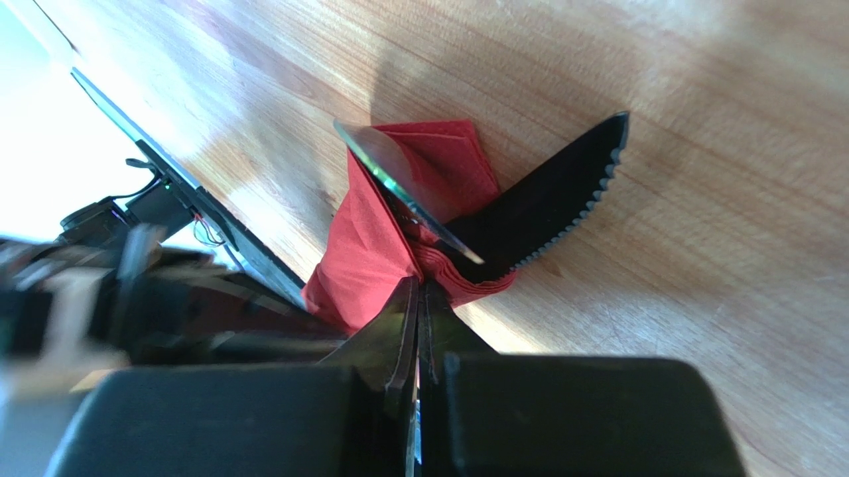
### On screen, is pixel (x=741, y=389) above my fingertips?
no

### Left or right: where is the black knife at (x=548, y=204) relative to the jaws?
right

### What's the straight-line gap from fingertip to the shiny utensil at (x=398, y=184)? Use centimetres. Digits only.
6.0

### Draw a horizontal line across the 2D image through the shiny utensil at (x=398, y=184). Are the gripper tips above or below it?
below

